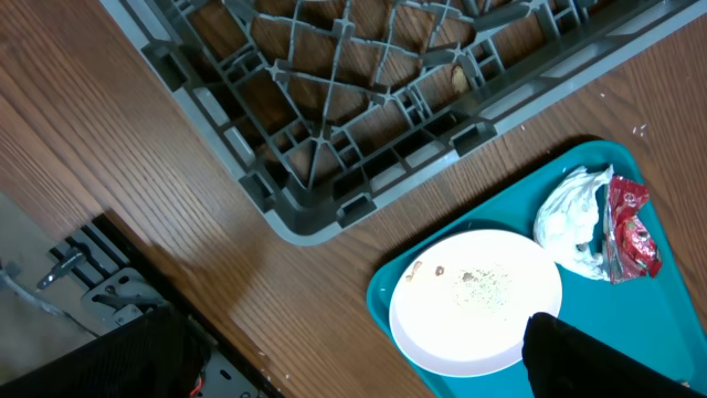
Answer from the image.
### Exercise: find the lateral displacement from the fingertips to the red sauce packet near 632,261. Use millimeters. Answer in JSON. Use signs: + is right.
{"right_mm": 295}

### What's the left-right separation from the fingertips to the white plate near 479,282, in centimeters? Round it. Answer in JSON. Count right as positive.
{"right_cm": 14}

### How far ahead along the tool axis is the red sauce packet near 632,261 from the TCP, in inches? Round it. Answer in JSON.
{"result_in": 9}

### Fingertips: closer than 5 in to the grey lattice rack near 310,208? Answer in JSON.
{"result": false}

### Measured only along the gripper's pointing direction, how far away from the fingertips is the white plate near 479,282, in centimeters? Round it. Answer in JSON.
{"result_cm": 24}

